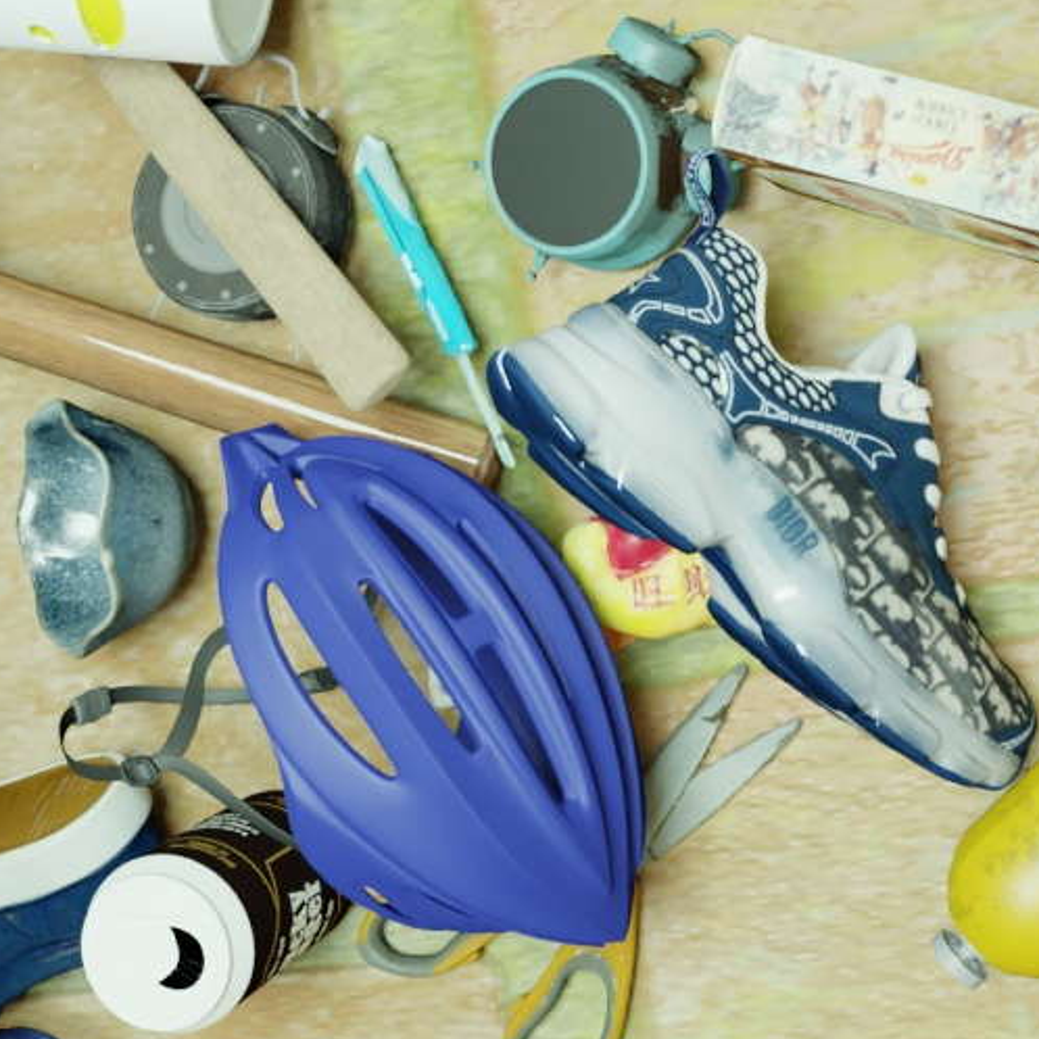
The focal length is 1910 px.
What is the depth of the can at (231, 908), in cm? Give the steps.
Opposite edges: (104, 1004), (297, 849)
Actual size across the view ≈ 10.3 cm
Size in pixels = sqrt((297 - 104)^2 + (1004 - 849)^2) = 248 px
Depth = focal length * actual size / size in pixels = 1910 * 10.3 / 248 = 79.3 cm
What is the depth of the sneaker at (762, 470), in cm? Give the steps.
Opposite edges: (539, 332), (1016, 777)
Actual size across the view ≈ 24.8 cm
Size in pixels = sqrt((1016 - 539)^2 + (777 - 332)^2) = 652 px
Depth = focal length * actual size / size in pixels = 1910 * 24.8 / 652 = 72.7 cm
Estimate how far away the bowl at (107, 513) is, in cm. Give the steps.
Opposite edges: (74, 404), (76, 658)
Actual size across the view ≈ 11.0 cm
Size in pixels = sqrt((76 - 74)^2 + (658 - 404)^2) = 254 px
Depth = focal length * actual size / size in pixels = 1910 * 11.0 / 254 = 82.7 cm
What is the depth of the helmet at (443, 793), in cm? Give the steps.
Opposite edges: (343, 435), (514, 931)
Actual size across the view ≈ 20.8 cm
Size in pixels = sqrt((514 - 343)^2 + (931 - 435)^2) = 525 px
Depth = focal length * actual size / size in pixels = 1910 * 20.8 / 525 = 75.7 cm
